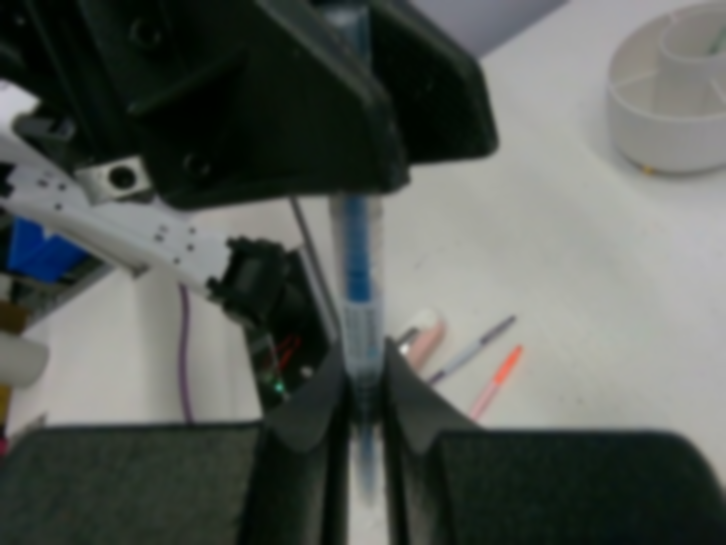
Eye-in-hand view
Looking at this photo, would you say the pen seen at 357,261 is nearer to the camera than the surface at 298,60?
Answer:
no
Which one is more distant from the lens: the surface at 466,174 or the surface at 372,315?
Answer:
The surface at 466,174 is further.
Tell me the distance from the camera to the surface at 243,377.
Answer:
575 mm or so.
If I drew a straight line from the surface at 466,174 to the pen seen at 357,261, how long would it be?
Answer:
Roughly 515 mm.
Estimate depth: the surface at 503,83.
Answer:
Its depth is about 618 mm.
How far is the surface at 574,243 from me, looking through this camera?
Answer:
It's 471 mm away.
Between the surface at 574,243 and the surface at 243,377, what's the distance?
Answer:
Roughly 428 mm.
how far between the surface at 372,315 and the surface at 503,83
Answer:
It comes to 617 mm.
